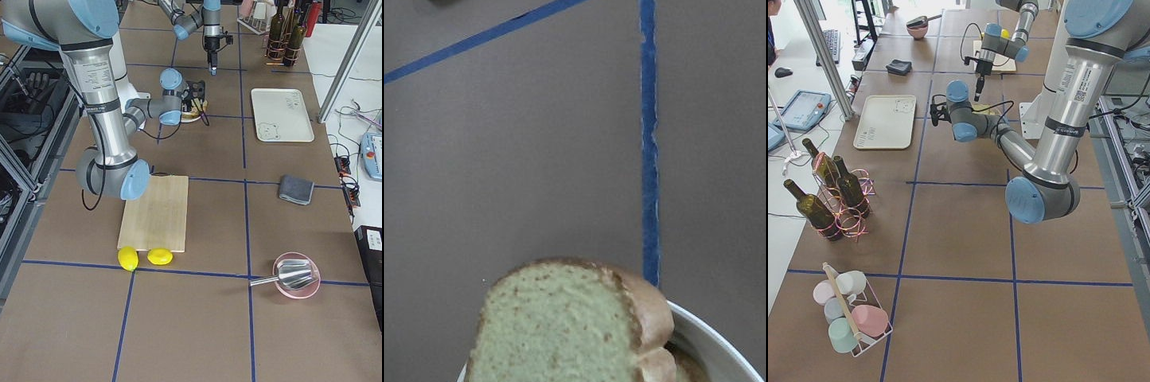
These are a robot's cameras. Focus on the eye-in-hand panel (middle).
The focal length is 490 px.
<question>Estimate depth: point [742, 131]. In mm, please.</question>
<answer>The depth is 246 mm.</answer>
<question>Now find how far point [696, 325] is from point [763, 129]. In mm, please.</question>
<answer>They're about 100 mm apart.</answer>
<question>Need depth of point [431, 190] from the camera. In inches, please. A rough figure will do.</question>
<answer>The camera is 15 in from point [431, 190].</answer>
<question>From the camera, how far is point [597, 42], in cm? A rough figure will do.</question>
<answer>Around 31 cm.</answer>
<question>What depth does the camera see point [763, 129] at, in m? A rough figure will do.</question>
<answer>The depth is 0.24 m.</answer>
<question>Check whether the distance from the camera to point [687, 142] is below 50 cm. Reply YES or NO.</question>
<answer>YES</answer>
